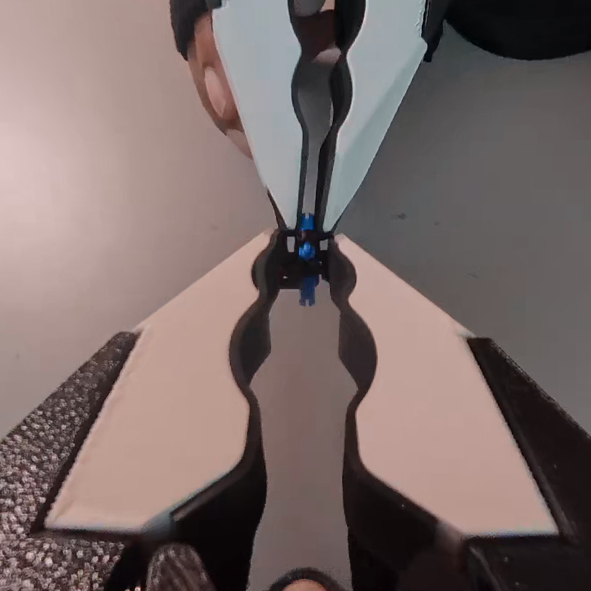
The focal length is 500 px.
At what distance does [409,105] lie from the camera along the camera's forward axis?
26.3 centimetres

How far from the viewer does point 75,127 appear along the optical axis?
243 millimetres

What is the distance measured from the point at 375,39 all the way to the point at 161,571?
0.141 meters

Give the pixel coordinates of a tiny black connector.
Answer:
[290,254]

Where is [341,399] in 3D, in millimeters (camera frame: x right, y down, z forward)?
(18, 39, 188)

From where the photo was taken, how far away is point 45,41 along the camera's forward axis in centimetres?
26.9

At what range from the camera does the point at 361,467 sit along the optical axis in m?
0.072

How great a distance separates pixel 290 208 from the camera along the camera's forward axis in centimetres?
14.5

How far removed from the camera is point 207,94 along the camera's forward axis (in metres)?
0.178

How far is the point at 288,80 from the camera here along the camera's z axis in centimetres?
13.9

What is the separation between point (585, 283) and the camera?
0.217m

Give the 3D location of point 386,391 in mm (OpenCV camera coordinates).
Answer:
(16, 16, 84)
